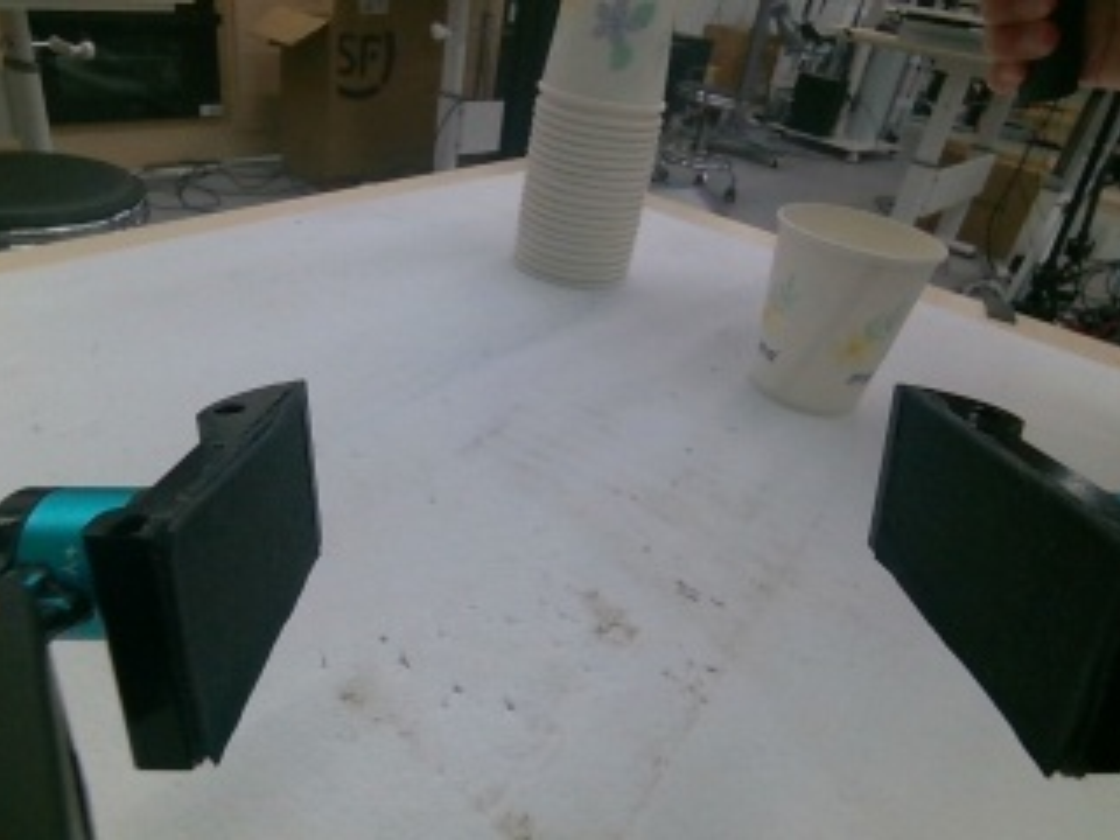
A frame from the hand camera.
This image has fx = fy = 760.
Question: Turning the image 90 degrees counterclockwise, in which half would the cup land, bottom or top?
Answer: top

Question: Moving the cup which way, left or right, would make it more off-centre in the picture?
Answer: right

